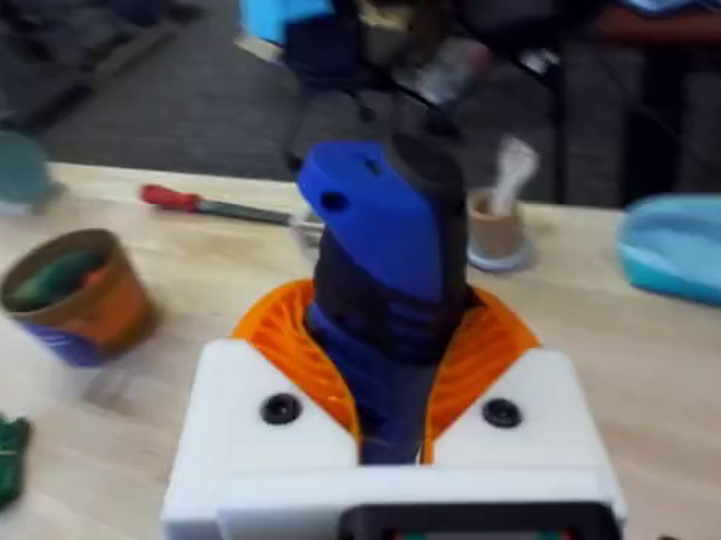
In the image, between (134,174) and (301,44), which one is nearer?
(134,174)

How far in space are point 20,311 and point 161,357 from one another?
15.9 cm

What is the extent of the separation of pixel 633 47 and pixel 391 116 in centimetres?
163.0

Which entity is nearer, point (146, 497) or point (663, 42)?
point (146, 497)

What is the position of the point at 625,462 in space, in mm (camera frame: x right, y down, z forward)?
(206, 150, 419)

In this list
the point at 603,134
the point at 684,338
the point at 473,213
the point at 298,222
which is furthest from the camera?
the point at 603,134

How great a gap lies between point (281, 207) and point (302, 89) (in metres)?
2.69

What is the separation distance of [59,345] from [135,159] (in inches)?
109.52

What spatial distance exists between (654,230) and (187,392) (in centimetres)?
48.9

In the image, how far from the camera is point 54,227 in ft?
2.91

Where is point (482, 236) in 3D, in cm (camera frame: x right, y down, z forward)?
(13.1, -3.6, 58.4)

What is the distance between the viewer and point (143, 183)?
932 millimetres

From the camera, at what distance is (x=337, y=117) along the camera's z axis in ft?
9.83

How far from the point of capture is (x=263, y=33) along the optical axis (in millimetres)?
1939

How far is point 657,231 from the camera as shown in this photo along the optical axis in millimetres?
512

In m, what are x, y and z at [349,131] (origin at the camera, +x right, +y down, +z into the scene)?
(-0.057, -0.723, 2.850)

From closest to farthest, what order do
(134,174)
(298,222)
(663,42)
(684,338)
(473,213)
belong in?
(684,338), (473,213), (298,222), (134,174), (663,42)

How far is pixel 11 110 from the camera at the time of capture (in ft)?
12.27

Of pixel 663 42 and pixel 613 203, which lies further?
pixel 613 203

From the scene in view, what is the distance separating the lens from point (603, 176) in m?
2.10

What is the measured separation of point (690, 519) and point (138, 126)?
11.982ft

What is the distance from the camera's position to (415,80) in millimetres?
2615

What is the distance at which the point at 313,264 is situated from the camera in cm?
67.9
